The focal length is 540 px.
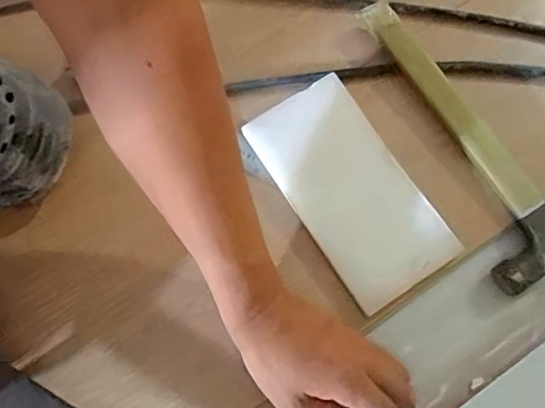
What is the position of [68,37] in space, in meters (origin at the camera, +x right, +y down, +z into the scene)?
(-0.115, -0.094, 0.304)

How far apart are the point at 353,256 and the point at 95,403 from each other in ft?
0.81

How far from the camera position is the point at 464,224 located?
19.22 inches

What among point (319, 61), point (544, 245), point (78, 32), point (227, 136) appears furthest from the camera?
point (319, 61)

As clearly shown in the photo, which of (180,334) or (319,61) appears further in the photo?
(319,61)

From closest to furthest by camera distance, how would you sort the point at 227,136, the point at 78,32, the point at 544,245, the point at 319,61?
the point at 78,32 < the point at 227,136 < the point at 544,245 < the point at 319,61

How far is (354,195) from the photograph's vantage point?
1.559ft

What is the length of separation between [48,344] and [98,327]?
0.04 metres

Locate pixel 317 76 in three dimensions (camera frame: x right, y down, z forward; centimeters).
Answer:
(4.3, -12.1, 50.4)

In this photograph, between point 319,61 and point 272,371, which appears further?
point 319,61

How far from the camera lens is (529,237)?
18.04 inches

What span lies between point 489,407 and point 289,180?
40.8 centimetres

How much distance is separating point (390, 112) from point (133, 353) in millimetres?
320

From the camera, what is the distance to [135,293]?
47.3cm

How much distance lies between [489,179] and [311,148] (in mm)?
161

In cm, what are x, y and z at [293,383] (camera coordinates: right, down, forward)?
(1.5, 12.6, 38.7)

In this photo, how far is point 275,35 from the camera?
54.4 centimetres

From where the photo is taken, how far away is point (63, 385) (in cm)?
45.1

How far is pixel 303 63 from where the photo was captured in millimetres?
539

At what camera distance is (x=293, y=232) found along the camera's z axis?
0.48 m

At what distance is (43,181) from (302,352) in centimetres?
25.8

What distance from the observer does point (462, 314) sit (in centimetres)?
47.3

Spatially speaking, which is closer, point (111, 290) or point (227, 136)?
point (227, 136)
